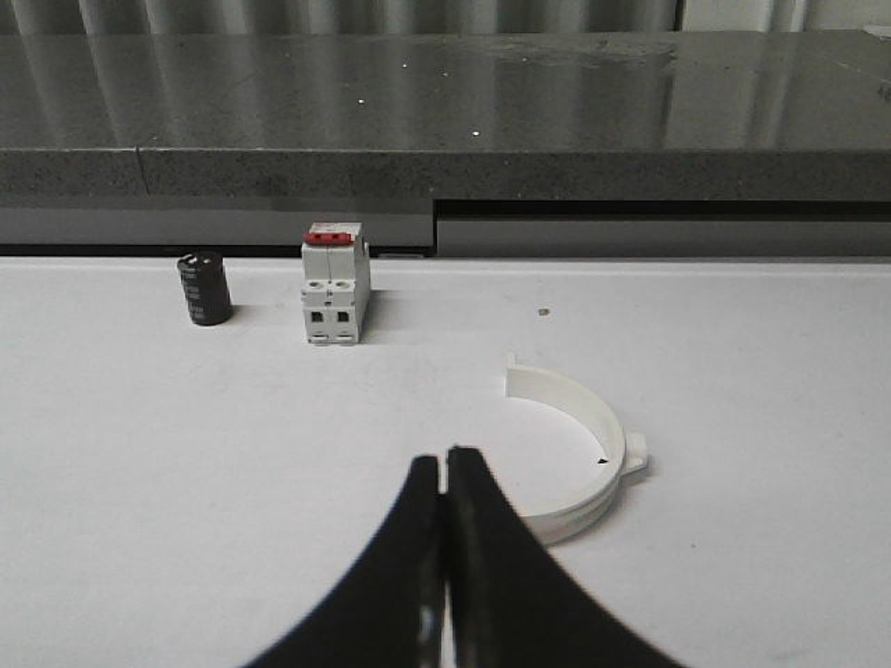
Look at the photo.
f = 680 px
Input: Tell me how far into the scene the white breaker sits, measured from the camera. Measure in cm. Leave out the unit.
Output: 45.7
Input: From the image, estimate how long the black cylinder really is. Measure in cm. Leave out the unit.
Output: 5.2
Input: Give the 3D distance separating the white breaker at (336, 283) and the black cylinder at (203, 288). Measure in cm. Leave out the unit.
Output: 9.8
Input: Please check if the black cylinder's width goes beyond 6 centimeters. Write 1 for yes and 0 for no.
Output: 0
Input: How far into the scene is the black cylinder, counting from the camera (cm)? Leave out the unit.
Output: 47.9
